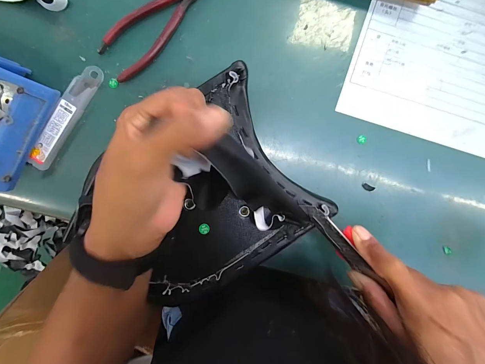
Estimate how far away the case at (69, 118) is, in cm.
27.0
